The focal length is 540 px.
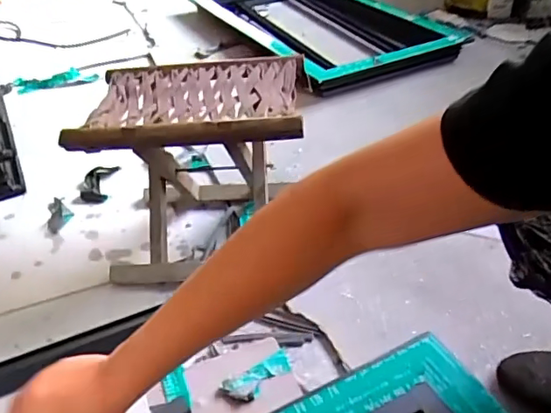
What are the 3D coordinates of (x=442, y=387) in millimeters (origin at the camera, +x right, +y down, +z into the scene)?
(160, 173, 518)

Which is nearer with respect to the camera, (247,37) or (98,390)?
(98,390)

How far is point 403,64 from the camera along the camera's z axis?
1.365m

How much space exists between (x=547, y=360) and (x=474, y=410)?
23.1cm

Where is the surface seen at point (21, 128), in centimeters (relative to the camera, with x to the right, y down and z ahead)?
(-77.4, -23.8, 164.1)

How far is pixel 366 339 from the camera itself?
2.503ft

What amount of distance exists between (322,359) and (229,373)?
0.127 m

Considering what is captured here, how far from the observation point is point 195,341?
1.353 feet

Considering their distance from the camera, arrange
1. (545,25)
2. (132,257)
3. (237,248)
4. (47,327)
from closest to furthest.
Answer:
(237,248) < (47,327) < (132,257) < (545,25)

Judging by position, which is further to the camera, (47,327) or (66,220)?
(66,220)

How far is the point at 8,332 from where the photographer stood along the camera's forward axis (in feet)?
2.654

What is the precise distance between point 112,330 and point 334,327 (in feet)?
1.023

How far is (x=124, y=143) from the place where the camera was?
723 mm

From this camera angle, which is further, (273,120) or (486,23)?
(486,23)

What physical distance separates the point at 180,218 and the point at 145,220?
0.231 feet

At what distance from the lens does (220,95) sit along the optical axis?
2.559ft

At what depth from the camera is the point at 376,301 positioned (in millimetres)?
786

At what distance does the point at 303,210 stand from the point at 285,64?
0.496 metres

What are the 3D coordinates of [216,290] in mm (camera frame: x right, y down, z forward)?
(-44, 62, 399)

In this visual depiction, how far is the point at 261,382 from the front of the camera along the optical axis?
0.688m

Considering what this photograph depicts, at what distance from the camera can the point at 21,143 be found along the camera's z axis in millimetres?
1656

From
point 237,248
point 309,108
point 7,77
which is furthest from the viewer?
point 7,77

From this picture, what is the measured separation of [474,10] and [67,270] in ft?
4.887
